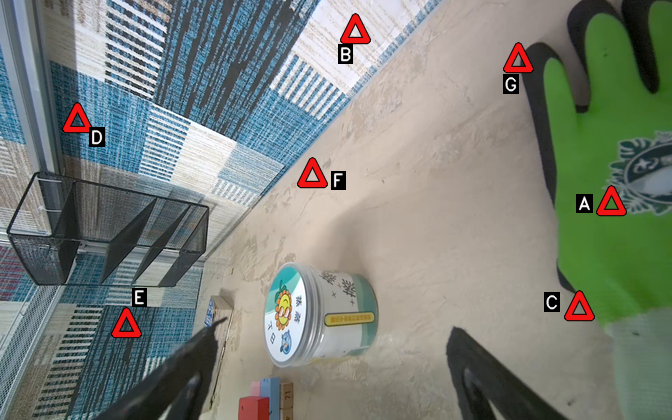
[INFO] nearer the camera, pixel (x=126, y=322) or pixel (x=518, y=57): Pixel (x=518, y=57)
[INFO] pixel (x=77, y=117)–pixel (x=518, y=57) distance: 24.9 inches
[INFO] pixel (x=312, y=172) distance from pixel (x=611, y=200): 13.8 inches
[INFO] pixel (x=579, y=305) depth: 5.4 inches
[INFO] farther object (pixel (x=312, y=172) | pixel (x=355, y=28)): Pixel (x=312, y=172)
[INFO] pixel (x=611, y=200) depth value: 4.9 inches
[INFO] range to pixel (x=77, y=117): 16.1 inches
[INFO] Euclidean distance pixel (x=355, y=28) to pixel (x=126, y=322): 38.8 inches
